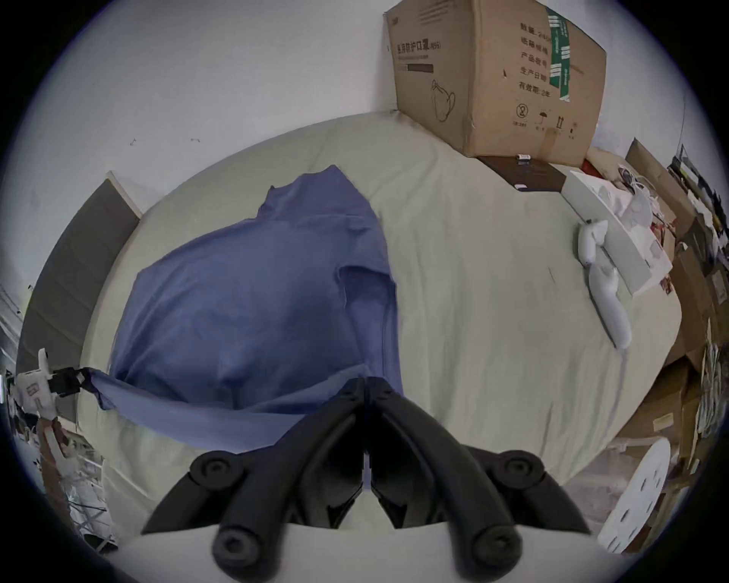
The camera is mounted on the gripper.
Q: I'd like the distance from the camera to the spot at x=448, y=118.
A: It's roughly 0.417 meters from the lens.
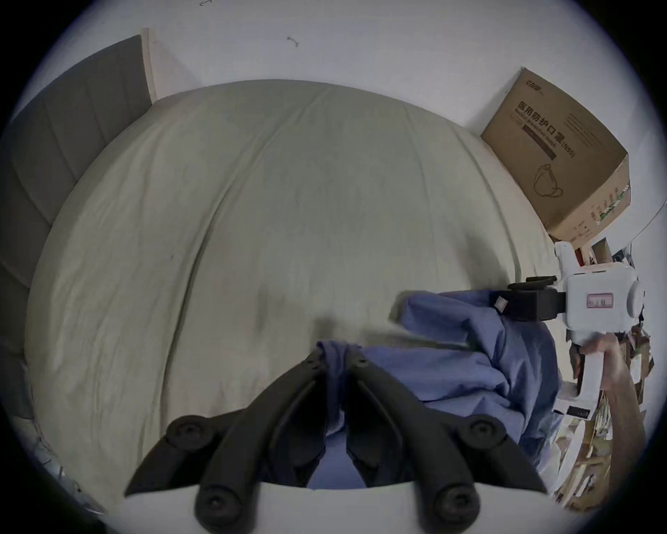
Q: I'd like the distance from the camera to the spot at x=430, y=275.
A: It's roughly 0.219 meters from the lens.
